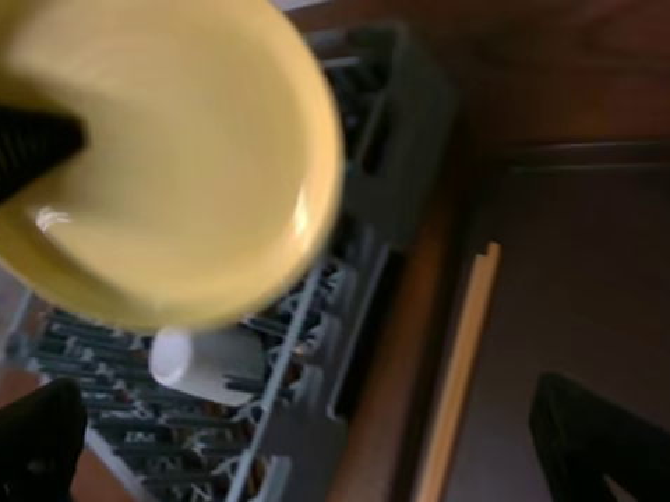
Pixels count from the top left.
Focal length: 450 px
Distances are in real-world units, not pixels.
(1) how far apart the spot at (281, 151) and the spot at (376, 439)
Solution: 25.4 cm
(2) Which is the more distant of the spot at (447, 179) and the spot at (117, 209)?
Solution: the spot at (447, 179)
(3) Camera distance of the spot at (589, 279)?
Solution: 32.0 cm
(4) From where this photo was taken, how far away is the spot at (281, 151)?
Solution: 22.1 cm
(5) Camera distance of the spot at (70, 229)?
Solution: 23.0 cm
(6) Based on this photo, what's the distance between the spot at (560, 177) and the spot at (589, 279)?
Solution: 8.2 cm
